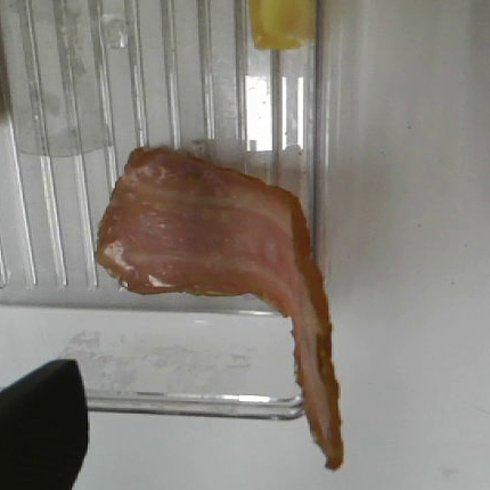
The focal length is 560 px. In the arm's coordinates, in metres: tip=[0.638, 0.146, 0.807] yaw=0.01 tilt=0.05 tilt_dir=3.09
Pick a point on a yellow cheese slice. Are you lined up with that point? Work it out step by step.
Yellow cheese slice: pixel (282, 21)
Spot straight below the gripper: (310, 396)
Gap right in the image: about -0.011 m
Gap up in the image: about 0.075 m
Image right, in the arm's axes = (cos(yaw), sin(yaw)) = (cos(0.01), sin(0.01)) = (1.000, 0.010)
Image up, in the arm's axes = (-sin(yaw), cos(yaw)) = (-0.010, 1.000)
Move = gap right * image right + gap up * image up = -0.011 * (1.000, 0.010) + 0.075 * (-0.010, 1.000) = (-0.012, 0.075) m
New position = tip + move = (0.638, 0.146) + (-0.012, 0.075) = (0.626, 0.221) m
Distance to move = sqrt((-0.012)^2 + 0.075^2) = 0.076 m
Lined up (within 0.02 m)? 0.076 >= 0.02, so no
